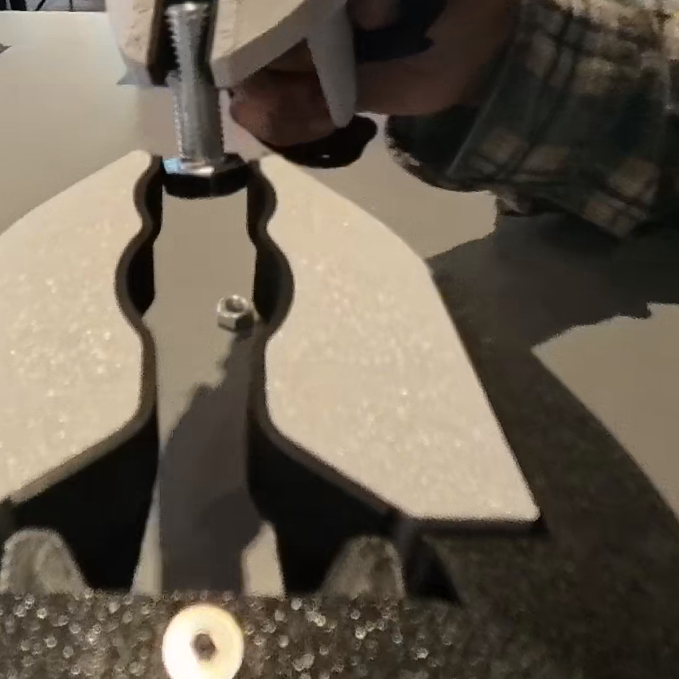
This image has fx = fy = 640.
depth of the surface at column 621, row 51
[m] 0.264m
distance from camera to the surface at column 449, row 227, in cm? 37.6cm
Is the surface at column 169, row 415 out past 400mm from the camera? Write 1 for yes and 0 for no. 0
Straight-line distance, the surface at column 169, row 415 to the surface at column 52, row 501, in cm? 20.1cm
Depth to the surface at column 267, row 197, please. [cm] 11.0cm
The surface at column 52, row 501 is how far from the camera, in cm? 6.5cm
